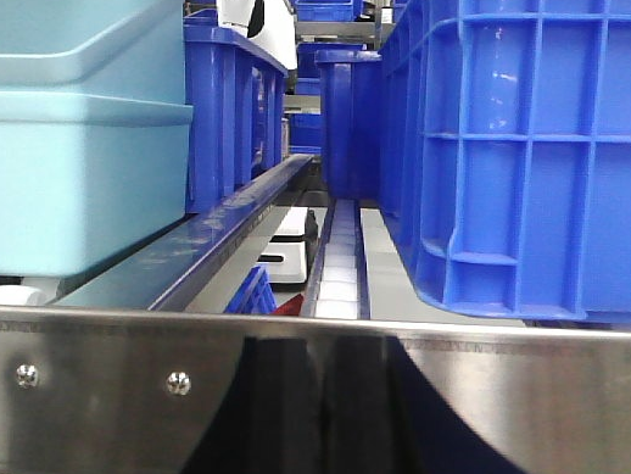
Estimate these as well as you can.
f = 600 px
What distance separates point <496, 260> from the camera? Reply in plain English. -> 283 mm, roughly.
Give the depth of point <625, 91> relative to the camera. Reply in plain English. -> Depth: 266 mm.
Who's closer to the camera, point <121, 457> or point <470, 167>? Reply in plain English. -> It looks like point <121, 457> is nearer.
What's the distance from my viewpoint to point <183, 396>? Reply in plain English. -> Depth: 228 mm.
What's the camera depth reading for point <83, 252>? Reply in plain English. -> 349 mm.
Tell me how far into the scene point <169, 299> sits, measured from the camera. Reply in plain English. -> About 285 mm.
